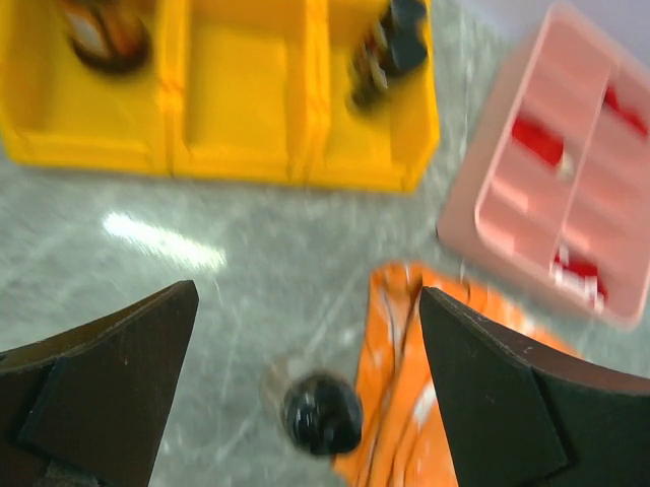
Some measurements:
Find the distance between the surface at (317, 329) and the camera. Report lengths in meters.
0.400
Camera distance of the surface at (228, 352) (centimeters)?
37.1
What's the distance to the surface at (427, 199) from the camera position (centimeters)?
45.9
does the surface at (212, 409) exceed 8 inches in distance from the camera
yes
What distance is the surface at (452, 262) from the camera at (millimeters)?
459
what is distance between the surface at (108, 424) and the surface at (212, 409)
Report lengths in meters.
0.296
